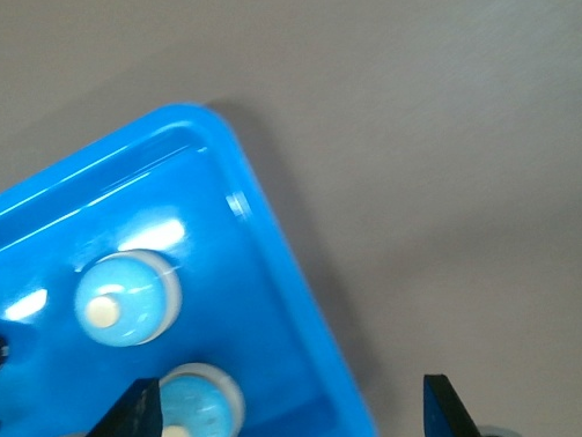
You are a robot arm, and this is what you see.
The z-distance from the camera to the bell @ x=193, y=414 is 28.1 centimetres.
Comparing point x=508, y=78 with point x=70, y=112, the object at greater depth is point x=70, y=112.
In this image, the depth of point x=144, y=272 is roughly 29.2 centimetres.
In this image, the depth of point x=231, y=6 is roughly 29.5 centimetres.
